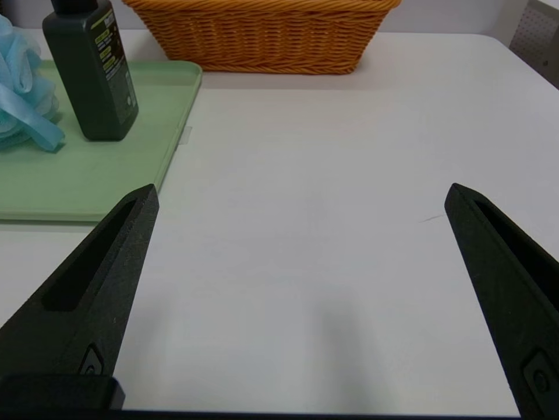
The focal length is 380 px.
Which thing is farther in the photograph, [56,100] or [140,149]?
[56,100]

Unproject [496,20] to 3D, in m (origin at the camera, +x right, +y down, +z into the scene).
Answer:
(0.323, -0.281, 0.569)

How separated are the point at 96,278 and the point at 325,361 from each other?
0.480 feet

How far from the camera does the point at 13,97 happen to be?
0.952 ft

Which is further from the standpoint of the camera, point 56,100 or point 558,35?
point 558,35

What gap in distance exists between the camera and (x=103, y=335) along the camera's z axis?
0.074 metres

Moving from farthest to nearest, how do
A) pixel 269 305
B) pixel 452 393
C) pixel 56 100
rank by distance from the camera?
pixel 56 100, pixel 269 305, pixel 452 393

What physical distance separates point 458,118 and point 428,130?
0.044 metres

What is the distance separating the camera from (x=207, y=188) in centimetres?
29.4

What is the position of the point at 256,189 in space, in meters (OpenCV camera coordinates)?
(-0.018, -0.016, 0.295)

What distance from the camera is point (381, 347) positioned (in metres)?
0.199

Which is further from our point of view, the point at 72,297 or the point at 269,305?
the point at 269,305

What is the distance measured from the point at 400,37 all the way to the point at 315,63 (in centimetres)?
20.0

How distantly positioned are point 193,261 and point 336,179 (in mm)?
132

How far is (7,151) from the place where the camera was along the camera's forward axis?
323 millimetres

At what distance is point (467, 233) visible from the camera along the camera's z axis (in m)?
0.107

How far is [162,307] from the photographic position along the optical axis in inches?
8.43

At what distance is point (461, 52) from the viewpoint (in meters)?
0.517

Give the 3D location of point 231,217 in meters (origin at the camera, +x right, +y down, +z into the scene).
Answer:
(-0.035, 0.006, 0.270)

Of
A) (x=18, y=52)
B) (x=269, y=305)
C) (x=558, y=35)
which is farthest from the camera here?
(x=558, y=35)

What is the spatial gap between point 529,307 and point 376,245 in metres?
0.175

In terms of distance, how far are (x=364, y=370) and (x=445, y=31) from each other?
56.3 centimetres

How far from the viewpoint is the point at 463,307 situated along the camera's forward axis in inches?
8.63
